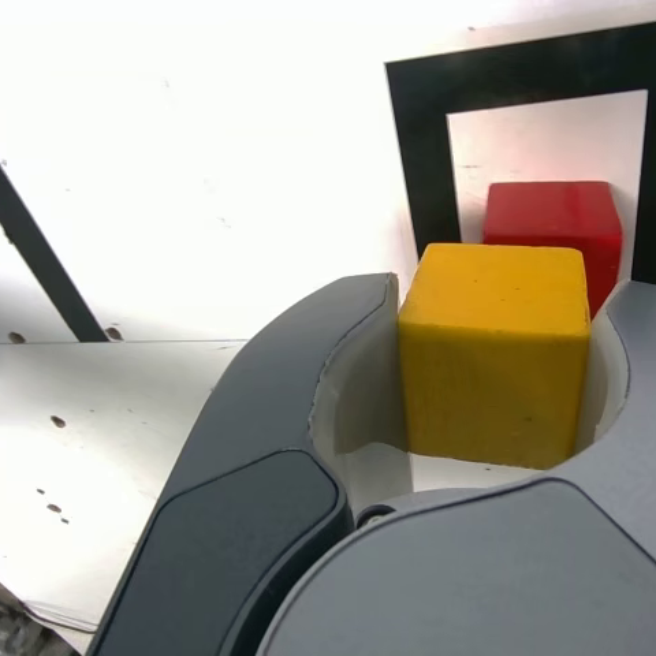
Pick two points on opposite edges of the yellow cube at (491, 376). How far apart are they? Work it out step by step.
Actual size ≈ 5.2 cm
Edges: (488, 461), (497, 246)
Size in pixels = √((497 − 488)² + (461 − 246)²) = 215 px
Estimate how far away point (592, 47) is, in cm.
15.6
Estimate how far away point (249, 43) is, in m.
0.17
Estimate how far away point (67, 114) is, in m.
0.20
